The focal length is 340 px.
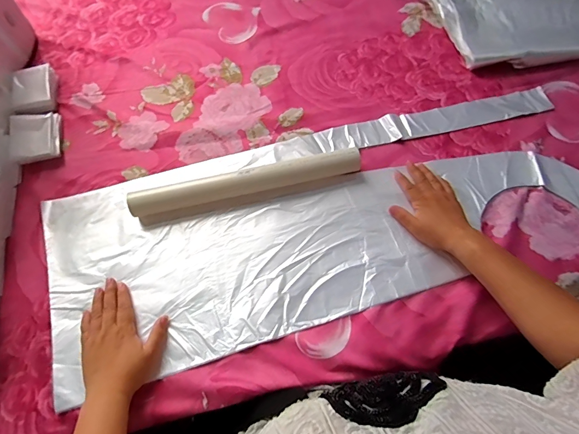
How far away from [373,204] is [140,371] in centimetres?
39.9

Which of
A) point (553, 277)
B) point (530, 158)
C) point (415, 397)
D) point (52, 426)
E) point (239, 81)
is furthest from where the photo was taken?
point (239, 81)

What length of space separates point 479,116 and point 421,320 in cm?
38.4

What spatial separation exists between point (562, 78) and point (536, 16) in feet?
0.48

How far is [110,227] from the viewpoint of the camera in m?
0.53

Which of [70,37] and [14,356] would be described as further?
[70,37]

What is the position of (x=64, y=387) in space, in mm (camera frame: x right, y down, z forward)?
(-286, 217, 439)

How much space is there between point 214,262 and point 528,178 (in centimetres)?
52.1

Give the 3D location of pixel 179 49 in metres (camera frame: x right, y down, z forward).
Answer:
(-0.217, -0.330, 0.681)

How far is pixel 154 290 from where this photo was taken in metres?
0.49

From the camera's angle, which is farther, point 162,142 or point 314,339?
point 162,142

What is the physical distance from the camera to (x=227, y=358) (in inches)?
17.93

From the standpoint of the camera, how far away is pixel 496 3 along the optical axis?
69.7 cm

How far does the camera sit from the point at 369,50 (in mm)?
684

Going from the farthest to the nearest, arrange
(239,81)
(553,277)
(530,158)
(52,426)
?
(239,81)
(530,158)
(553,277)
(52,426)

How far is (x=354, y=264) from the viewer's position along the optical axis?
1.663 ft

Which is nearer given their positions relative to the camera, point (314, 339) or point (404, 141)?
point (314, 339)

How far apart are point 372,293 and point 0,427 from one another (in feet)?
1.65

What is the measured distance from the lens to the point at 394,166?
1.883 feet

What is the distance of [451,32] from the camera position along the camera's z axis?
2.235ft

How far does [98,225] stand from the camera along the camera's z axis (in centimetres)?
53.2

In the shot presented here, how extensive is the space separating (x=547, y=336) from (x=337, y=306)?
24.3cm

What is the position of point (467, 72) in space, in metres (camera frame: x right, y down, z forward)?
(0.338, -0.274, 0.651)
